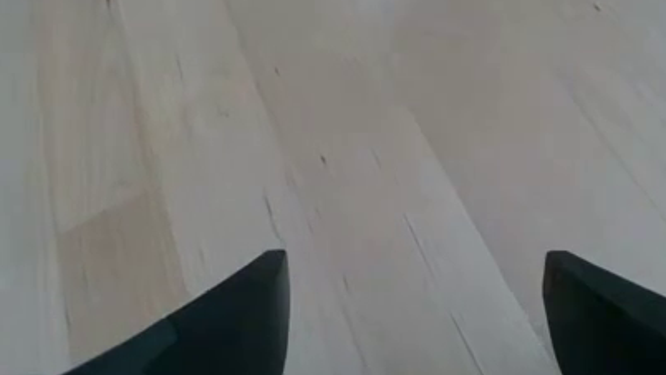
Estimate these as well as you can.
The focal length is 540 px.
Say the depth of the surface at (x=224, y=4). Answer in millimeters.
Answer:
235 mm.
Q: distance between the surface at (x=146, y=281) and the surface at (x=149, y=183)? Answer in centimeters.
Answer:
3.8 cm.
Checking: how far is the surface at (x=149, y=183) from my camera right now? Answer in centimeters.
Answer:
20.6 cm.
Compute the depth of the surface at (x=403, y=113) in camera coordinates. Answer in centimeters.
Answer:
18.3 cm.
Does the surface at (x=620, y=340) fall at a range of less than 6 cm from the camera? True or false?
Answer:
False.
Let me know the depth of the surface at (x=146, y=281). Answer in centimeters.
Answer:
18.8 cm.
